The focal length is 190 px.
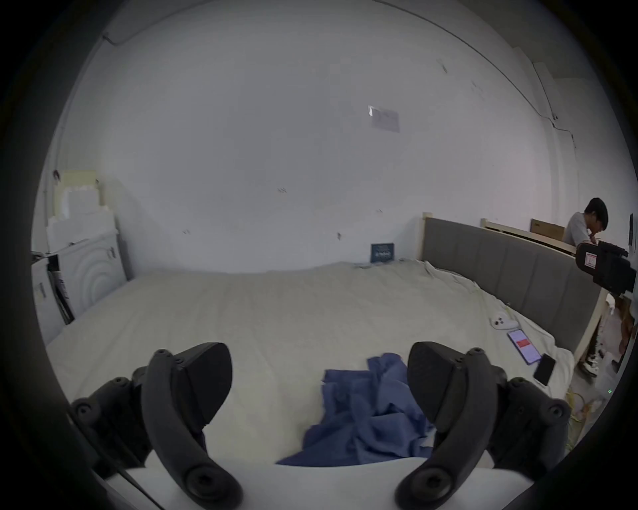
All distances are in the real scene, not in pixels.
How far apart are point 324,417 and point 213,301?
2.099 feet

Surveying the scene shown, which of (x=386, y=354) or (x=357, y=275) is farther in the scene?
(x=357, y=275)

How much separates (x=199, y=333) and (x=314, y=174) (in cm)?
97.9

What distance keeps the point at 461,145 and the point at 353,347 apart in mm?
1722

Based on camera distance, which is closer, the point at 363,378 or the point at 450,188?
the point at 363,378

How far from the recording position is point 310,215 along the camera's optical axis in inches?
43.45

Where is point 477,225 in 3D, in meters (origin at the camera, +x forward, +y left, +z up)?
(1.336, -1.458, 0.276)

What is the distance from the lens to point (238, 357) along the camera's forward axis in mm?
431

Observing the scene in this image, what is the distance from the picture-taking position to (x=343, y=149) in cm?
102.0

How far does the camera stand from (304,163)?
1013 mm

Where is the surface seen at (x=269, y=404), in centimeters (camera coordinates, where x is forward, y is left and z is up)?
(30.9, 10.6, -31.6)

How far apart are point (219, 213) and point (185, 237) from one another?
11.75 inches

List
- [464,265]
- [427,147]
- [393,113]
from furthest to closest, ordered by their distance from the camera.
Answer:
1. [427,147]
2. [393,113]
3. [464,265]

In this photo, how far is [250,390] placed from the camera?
1.105ft

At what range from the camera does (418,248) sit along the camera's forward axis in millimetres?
1248

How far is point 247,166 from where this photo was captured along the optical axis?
0.966 metres

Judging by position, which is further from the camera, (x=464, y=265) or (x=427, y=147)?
(x=427, y=147)

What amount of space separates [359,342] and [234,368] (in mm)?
349

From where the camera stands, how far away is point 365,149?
103.5cm

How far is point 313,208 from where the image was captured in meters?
1.096

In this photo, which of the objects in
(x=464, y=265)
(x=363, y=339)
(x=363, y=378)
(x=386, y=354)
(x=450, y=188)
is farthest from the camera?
(x=450, y=188)

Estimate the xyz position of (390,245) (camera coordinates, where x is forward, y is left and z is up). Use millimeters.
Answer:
(1240, -489, 70)

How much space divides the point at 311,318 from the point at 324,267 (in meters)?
0.524
